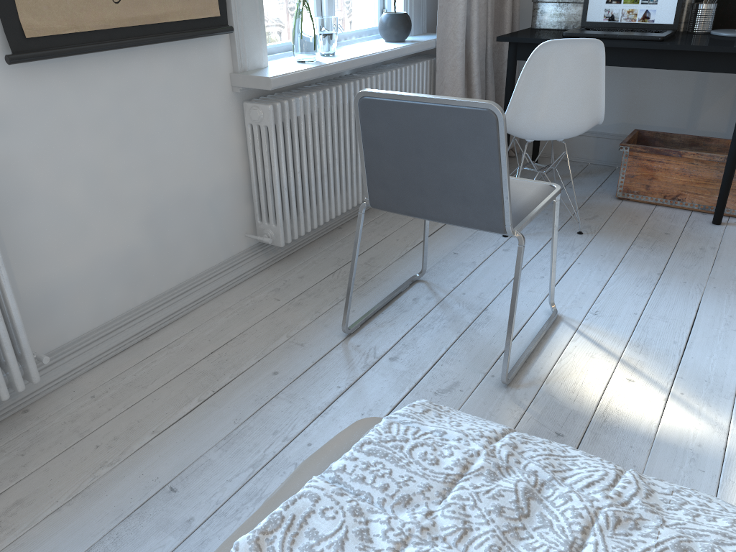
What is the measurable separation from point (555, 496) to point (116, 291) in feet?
5.57

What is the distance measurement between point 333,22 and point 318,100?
32 cm

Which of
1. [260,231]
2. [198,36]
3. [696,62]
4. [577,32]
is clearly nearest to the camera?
[198,36]

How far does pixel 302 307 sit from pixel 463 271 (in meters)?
0.67

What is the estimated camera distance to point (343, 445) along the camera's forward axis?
2.78ft

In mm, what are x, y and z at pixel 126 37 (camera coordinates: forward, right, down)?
(1810, -687, -710)

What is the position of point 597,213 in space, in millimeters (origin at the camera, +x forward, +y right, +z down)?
(3043, 1096, -356)

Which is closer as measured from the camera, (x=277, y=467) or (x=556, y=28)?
(x=277, y=467)

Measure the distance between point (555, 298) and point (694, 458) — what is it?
2.74 ft

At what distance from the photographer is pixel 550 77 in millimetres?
2466

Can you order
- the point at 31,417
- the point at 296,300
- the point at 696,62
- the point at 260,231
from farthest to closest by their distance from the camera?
the point at 696,62 → the point at 260,231 → the point at 296,300 → the point at 31,417

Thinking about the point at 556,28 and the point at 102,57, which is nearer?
the point at 102,57

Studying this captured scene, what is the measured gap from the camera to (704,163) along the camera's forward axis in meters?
2.93

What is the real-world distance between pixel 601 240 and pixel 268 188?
1437mm

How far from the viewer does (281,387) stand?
184 cm

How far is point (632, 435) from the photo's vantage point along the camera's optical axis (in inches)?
64.4

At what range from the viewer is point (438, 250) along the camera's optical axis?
2.69m

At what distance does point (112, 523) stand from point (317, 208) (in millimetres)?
1538

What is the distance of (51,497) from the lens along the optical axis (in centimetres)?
148

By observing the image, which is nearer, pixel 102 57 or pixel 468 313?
pixel 102 57

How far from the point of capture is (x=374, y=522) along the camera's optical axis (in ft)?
2.11

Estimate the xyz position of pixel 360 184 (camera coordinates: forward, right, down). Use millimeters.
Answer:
(2857, -34, -463)

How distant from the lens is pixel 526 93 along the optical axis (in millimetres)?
2521
